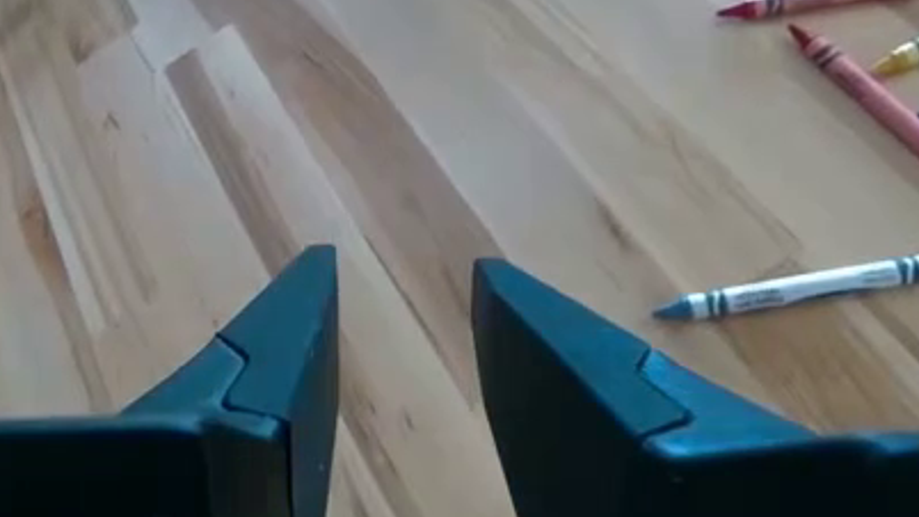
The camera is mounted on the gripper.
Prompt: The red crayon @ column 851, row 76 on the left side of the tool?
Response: no

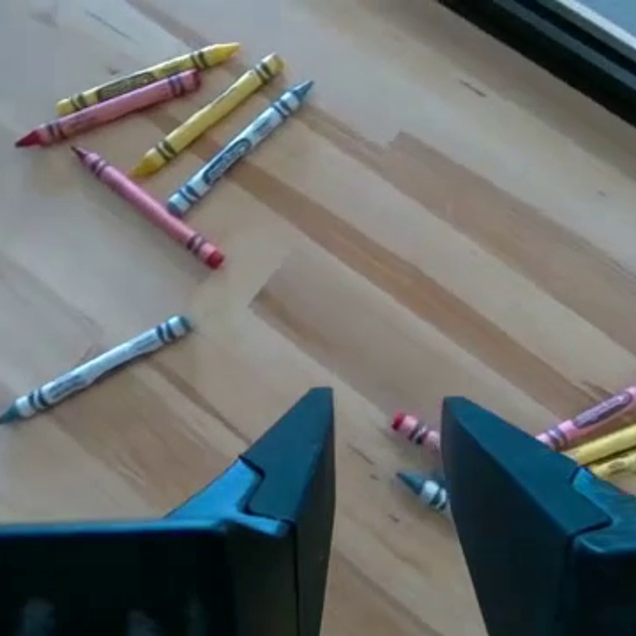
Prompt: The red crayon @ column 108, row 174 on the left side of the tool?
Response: yes

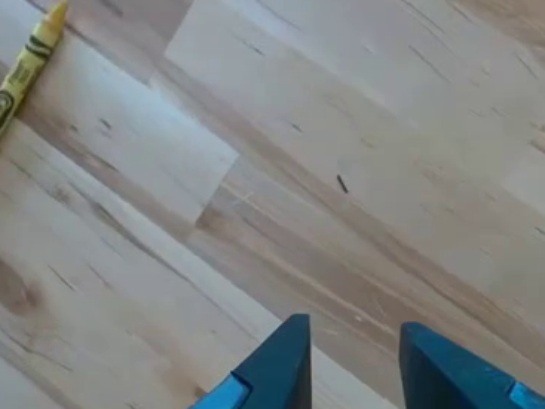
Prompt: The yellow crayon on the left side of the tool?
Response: yes

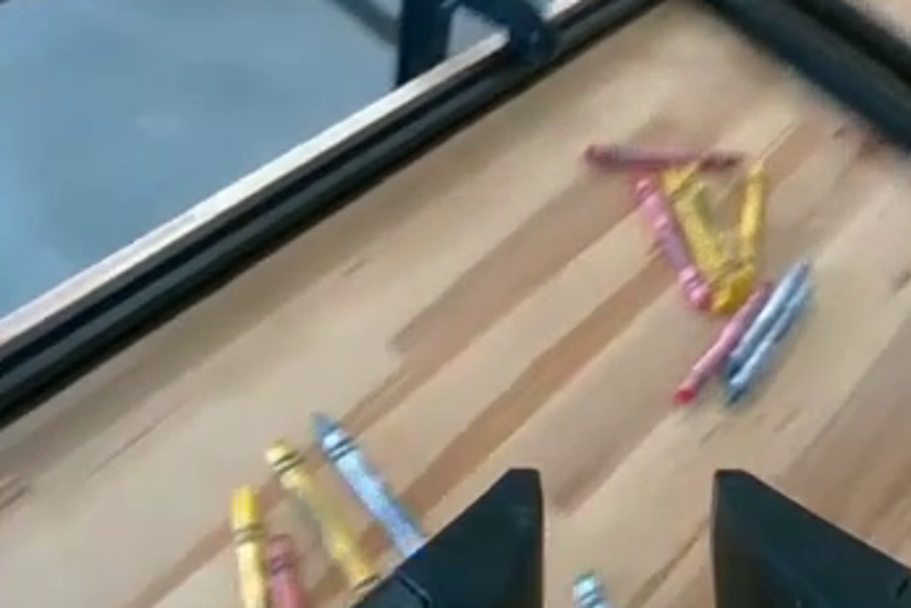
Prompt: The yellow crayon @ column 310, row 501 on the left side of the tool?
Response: yes

